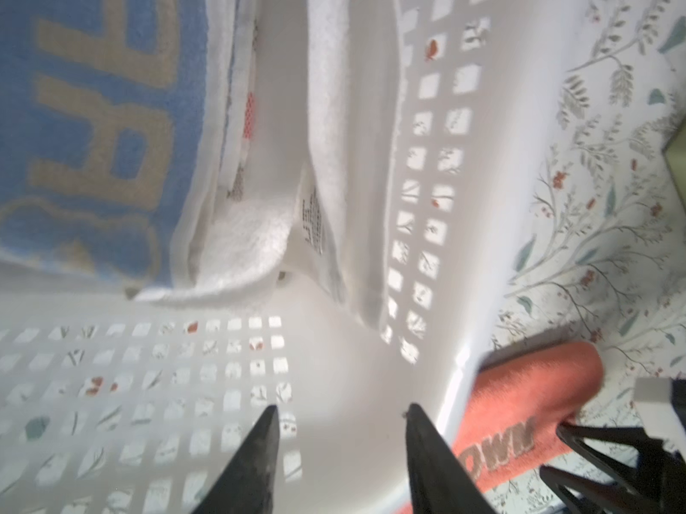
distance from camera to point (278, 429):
9 cm.
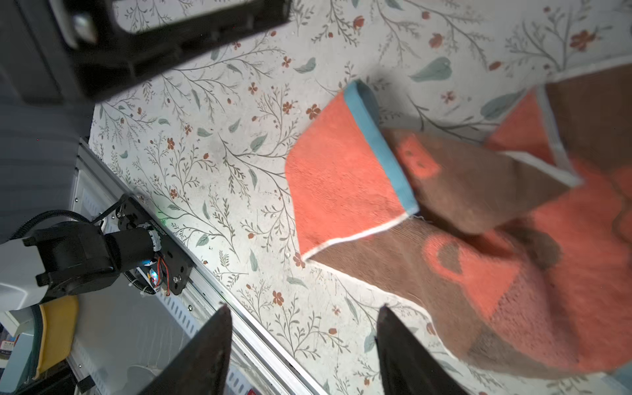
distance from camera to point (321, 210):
23 cm.
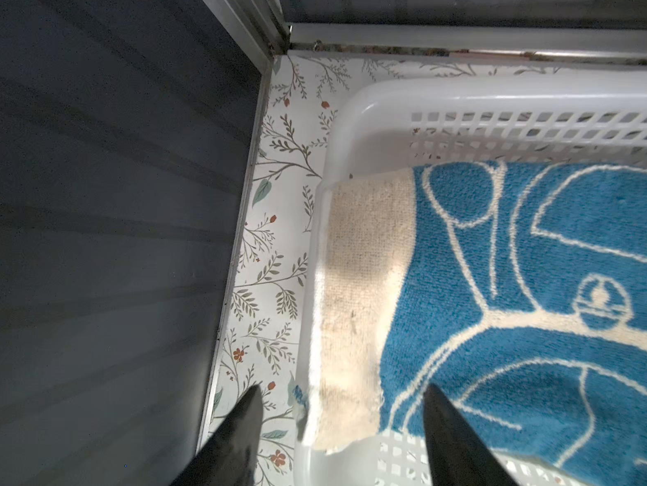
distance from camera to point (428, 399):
9 cm.
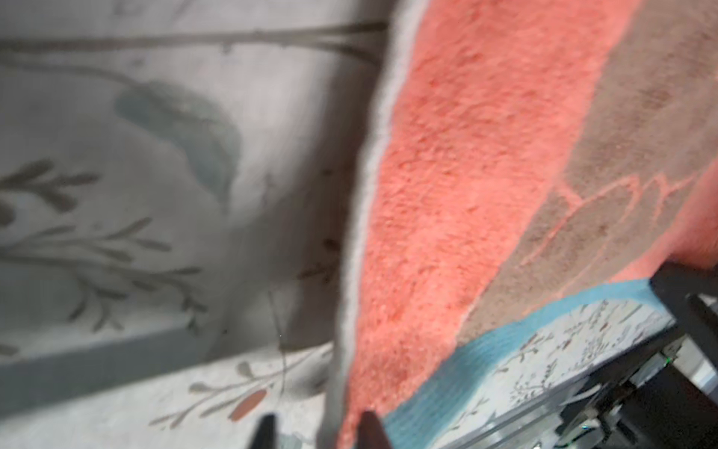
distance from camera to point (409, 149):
9 cm.
